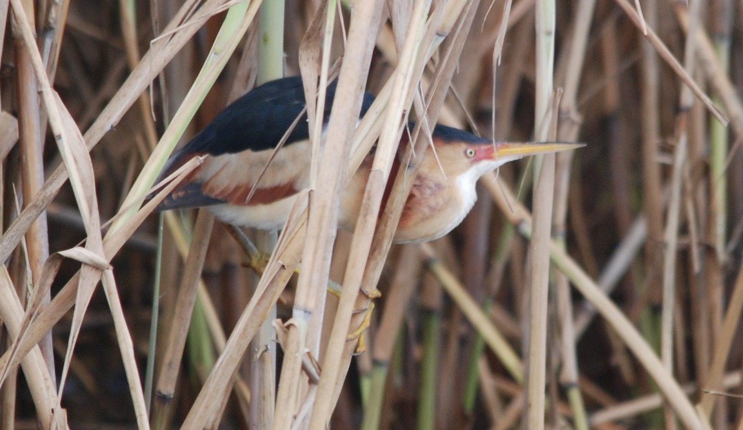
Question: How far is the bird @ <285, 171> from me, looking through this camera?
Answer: 0.623 m

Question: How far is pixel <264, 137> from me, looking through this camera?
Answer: 0.624 m

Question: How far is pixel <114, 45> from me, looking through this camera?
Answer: 0.869 m

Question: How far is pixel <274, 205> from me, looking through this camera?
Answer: 0.618 m

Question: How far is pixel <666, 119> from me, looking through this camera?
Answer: 0.902 m

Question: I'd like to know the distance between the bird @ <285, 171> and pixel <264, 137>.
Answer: 0.021 m

